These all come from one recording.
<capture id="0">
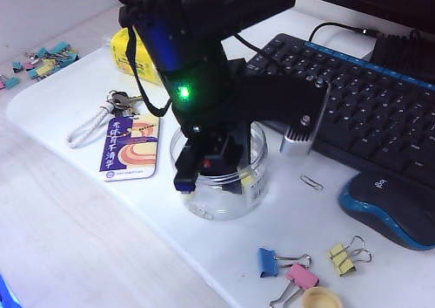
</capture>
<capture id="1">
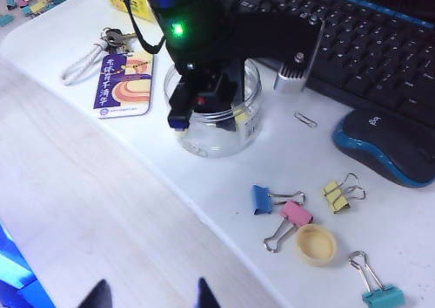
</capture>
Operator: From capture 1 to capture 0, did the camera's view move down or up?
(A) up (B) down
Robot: A
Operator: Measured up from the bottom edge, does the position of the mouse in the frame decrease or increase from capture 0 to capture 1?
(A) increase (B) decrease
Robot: A
